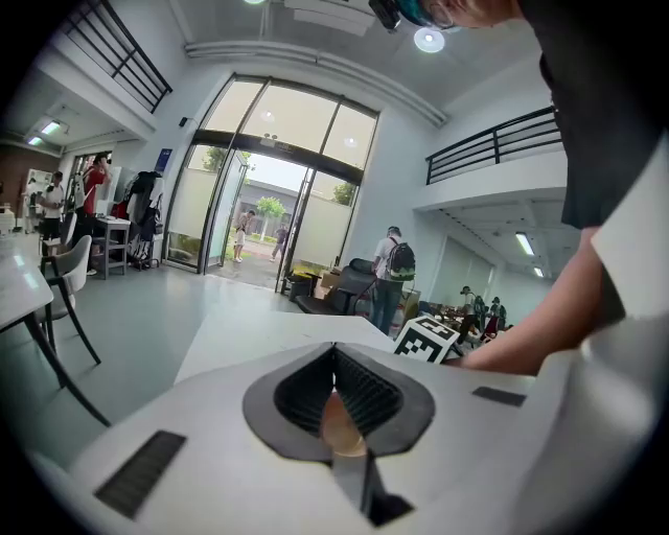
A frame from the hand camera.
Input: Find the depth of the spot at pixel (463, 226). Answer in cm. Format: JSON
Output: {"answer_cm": 335.5}
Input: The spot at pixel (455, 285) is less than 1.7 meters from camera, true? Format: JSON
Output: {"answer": false}
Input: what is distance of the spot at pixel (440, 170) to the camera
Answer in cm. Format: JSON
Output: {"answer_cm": 256.2}
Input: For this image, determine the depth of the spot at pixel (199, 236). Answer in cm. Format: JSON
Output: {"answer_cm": 238.7}
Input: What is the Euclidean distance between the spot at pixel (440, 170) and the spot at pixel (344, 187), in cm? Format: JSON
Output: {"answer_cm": 204.9}
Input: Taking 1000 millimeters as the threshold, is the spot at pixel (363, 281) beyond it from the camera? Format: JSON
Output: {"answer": true}
